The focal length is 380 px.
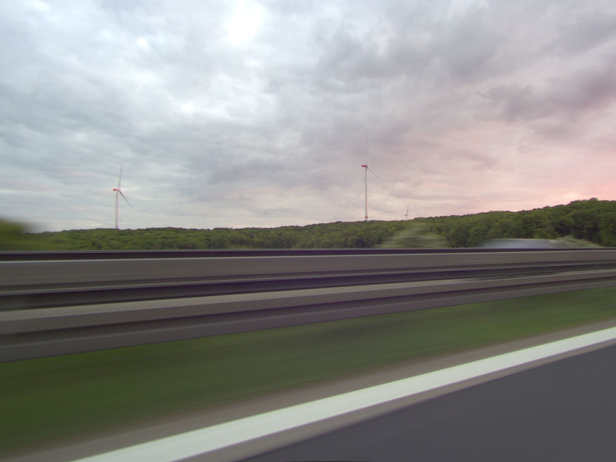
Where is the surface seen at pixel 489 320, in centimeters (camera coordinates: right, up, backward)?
(288, -137, -584)

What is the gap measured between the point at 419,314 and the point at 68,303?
474cm

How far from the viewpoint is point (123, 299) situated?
5.24m

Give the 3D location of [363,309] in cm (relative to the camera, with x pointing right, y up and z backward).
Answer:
(67, -90, -449)

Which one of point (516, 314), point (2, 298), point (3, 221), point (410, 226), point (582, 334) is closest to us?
point (2, 298)

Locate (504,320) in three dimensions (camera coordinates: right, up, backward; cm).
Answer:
(319, -140, -597)

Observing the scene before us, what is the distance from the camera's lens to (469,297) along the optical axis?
17.8 feet

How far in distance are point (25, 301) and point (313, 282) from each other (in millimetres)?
3896

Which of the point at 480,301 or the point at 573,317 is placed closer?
the point at 480,301

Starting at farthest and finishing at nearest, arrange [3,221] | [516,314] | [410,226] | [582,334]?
[410,226] → [3,221] → [516,314] → [582,334]

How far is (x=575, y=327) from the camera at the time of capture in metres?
5.81

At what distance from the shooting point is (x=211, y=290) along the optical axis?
5853 millimetres

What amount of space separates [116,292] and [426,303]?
13.6 feet

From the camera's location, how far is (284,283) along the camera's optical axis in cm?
642

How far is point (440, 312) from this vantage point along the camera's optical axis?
6.05m

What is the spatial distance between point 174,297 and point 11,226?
1827cm

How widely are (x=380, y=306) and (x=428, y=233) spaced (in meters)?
25.4

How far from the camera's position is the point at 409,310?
483cm

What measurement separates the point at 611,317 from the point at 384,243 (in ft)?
74.3

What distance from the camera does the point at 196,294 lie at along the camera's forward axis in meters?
5.68

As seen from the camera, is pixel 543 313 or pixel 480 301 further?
pixel 543 313

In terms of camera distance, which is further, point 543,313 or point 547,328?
point 543,313

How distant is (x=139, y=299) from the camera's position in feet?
17.7
